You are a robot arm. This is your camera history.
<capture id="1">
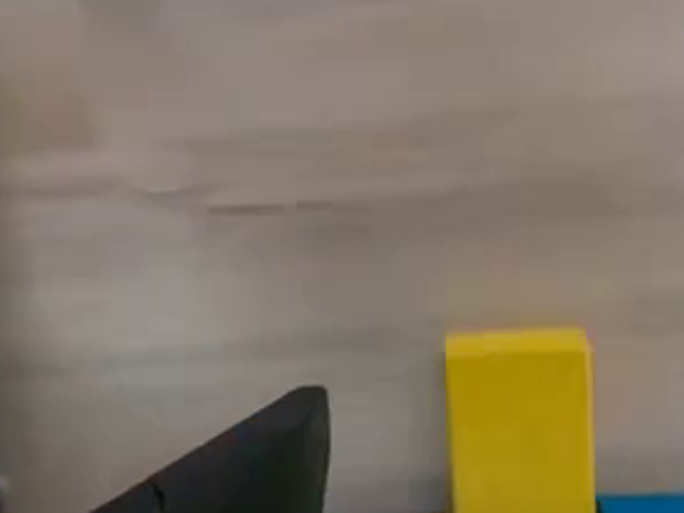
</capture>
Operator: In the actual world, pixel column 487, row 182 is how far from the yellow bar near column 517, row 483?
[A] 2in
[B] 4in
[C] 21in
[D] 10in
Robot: [A]
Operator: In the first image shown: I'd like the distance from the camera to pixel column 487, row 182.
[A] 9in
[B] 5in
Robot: [B]
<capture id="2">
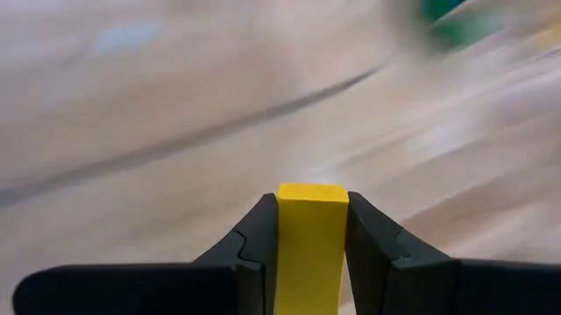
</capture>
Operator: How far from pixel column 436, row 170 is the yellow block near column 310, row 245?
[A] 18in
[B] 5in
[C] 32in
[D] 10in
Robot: [D]
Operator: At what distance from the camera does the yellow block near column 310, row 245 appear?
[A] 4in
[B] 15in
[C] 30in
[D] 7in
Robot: [A]
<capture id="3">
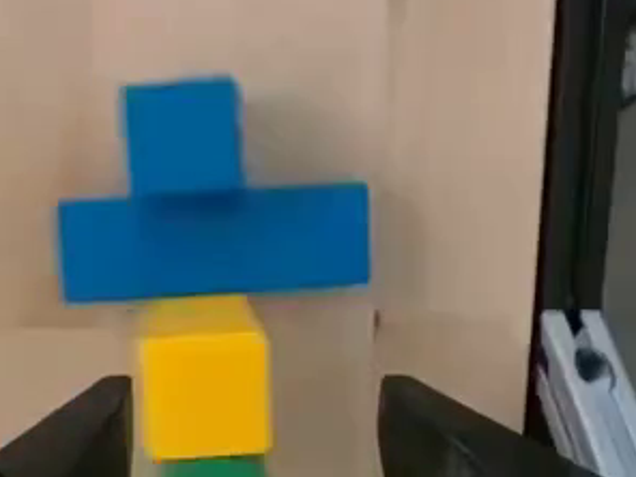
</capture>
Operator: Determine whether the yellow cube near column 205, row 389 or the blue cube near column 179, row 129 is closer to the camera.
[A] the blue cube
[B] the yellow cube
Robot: [B]
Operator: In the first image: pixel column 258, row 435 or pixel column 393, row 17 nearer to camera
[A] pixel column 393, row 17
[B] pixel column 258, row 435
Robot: [B]
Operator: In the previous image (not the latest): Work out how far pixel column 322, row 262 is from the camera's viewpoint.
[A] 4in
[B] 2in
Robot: [A]
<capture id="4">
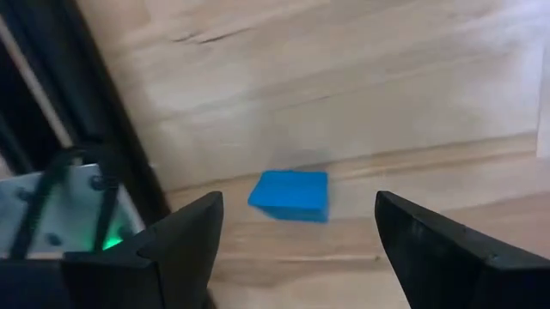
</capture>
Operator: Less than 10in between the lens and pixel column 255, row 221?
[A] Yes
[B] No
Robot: [A]
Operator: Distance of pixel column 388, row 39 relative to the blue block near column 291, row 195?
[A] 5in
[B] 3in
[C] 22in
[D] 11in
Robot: [B]
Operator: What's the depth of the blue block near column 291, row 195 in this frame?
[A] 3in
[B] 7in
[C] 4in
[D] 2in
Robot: [C]
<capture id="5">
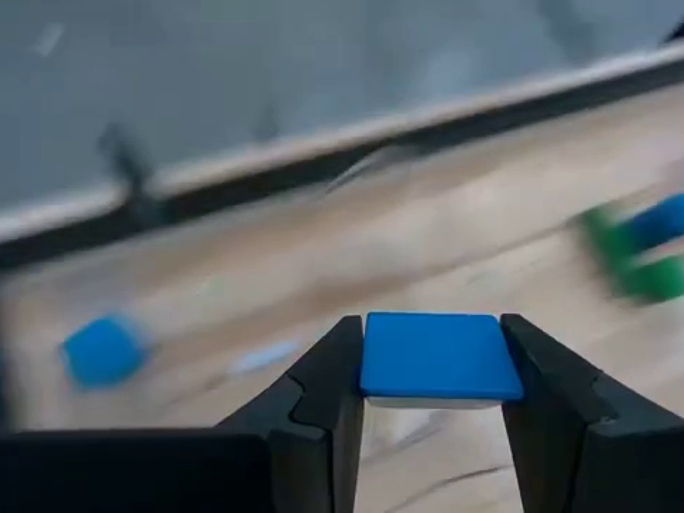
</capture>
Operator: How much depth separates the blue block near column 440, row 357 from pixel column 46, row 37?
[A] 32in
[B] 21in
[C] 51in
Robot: [C]
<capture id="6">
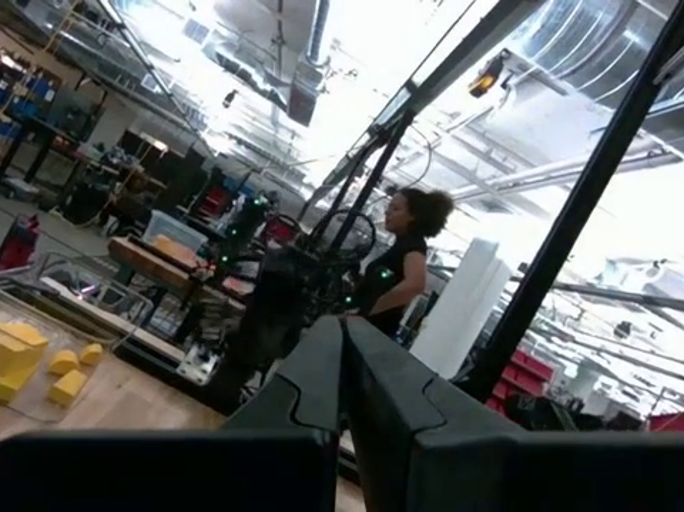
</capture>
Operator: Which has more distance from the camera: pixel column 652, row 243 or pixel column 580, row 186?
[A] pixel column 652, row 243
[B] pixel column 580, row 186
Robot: [A]
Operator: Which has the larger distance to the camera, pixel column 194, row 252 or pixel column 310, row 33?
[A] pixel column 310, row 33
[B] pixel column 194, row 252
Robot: [A]
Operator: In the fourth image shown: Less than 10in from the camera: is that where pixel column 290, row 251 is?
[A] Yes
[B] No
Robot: [A]
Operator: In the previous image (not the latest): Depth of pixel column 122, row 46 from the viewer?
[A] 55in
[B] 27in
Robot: [A]
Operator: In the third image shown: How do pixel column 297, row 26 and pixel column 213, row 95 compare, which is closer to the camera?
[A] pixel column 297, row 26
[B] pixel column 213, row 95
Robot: [B]
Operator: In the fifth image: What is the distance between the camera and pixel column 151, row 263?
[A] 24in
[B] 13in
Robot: [B]
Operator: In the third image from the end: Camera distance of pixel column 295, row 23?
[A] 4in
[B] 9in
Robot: [A]
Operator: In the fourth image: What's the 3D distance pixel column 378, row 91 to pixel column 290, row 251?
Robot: 4in.
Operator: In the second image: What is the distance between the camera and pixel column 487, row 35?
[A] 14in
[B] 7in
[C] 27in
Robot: [A]
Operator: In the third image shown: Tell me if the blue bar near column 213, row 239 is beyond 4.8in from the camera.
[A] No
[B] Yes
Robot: [B]
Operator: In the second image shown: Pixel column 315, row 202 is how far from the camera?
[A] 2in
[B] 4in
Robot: [B]
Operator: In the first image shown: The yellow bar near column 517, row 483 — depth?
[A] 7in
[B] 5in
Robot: [B]
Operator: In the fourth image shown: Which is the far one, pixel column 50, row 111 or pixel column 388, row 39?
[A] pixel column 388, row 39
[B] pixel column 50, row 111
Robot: [B]
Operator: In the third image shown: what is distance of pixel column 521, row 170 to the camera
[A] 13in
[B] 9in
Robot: [B]
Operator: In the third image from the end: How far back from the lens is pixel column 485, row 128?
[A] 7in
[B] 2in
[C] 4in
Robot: [C]
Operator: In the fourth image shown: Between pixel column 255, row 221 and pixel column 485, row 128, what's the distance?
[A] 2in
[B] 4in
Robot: [B]
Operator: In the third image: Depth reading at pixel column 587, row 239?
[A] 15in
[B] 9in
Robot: [B]
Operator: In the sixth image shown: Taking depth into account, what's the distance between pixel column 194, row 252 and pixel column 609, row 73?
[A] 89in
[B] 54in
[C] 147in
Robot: [A]
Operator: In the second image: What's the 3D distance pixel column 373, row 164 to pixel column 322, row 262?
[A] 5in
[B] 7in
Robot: [B]
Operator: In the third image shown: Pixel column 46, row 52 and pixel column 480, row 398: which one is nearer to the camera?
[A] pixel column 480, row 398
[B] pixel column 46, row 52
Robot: [B]
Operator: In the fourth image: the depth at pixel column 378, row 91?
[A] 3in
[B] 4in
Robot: [B]
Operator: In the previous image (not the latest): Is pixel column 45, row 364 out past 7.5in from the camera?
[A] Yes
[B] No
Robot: [A]
